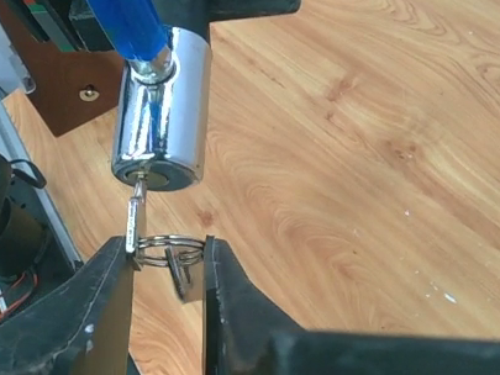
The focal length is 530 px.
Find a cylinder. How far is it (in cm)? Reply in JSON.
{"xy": [162, 110], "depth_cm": 13.4}
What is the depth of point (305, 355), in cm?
3.5
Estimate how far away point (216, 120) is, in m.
0.520
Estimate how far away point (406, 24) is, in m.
0.488
